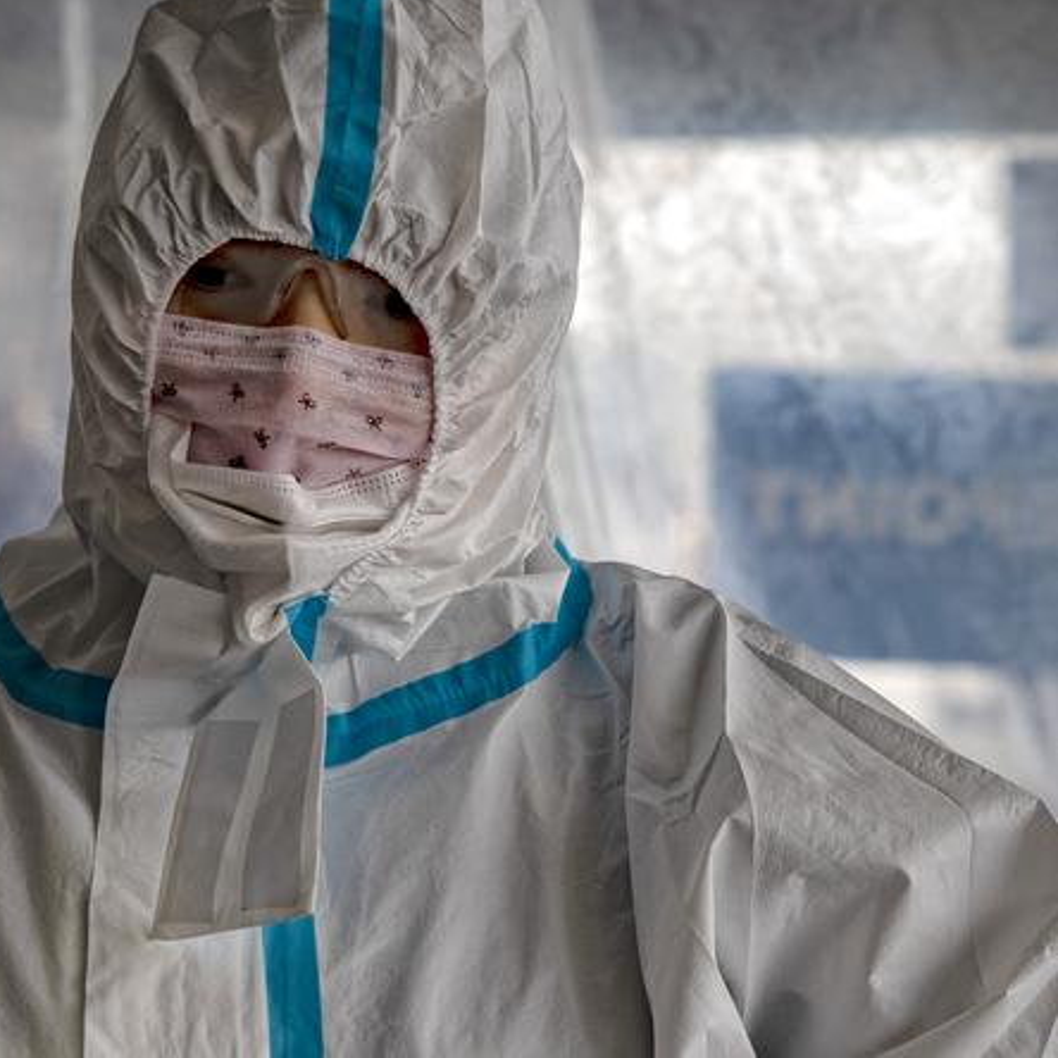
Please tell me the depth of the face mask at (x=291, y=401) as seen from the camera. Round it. 128 cm
